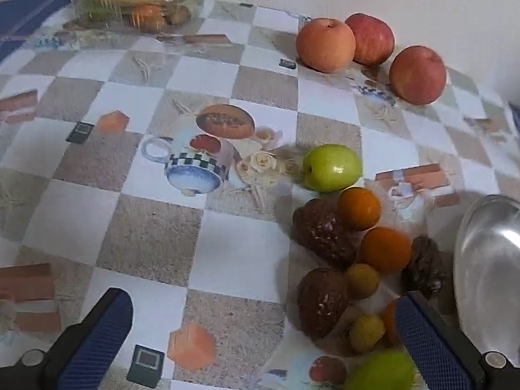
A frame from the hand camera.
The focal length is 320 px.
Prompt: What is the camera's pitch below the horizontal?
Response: 56 deg.

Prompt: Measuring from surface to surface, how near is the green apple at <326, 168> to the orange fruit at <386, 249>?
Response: 4.2cm.

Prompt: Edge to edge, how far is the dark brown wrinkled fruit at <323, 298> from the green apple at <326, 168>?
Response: 7.0cm.

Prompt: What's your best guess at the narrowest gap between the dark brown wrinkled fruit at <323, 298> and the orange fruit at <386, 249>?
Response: 3.0cm.

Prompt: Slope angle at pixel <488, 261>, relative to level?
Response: 3 deg.

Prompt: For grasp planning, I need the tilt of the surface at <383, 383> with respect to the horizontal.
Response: 8 deg.

